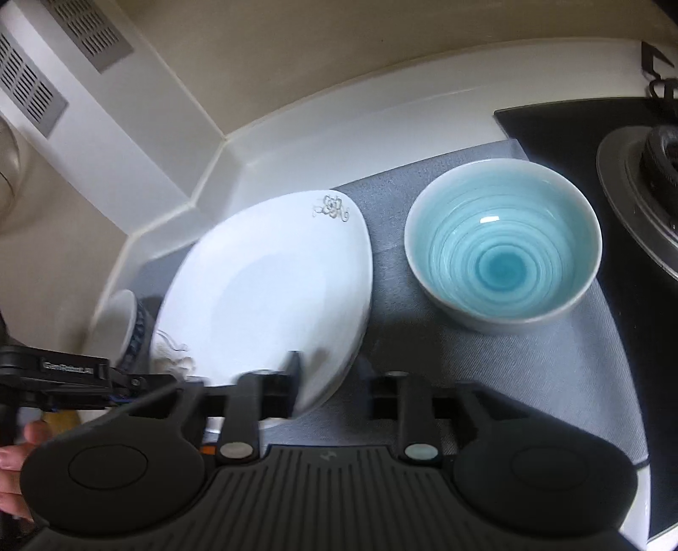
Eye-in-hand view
Locate a blue bowl and estimate the distance from the camera (centimeters).
Answer:
[504, 246], 19.0 cm
what is distance of the plate seen at [271, 292] to the camera
Use a full sentence.
Answer:
Looking through the camera, the plate seen at [271, 292] is about 26.4 cm away.
